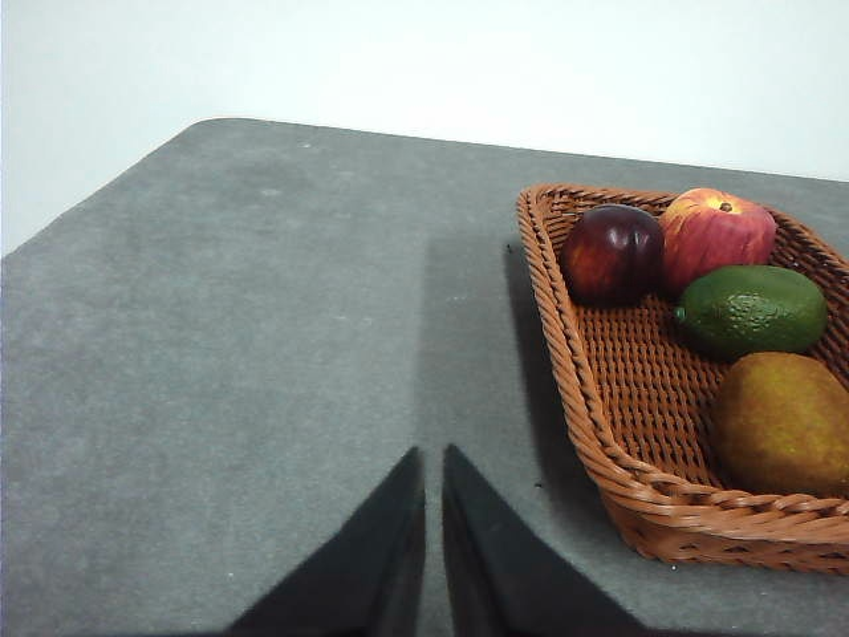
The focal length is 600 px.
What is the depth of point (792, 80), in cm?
66.9
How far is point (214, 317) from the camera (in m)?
0.361
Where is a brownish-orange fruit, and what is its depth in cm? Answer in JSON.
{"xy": [783, 422], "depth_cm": 24.2}
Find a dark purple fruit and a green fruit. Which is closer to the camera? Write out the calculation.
Dark purple fruit: pixel (613, 254), depth ≈ 36.2 cm
Green fruit: pixel (752, 309), depth ≈ 32.4 cm
Compare the depths: 32.4 < 36.2
Closer to the camera: green fruit
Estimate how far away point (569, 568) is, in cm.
7.9
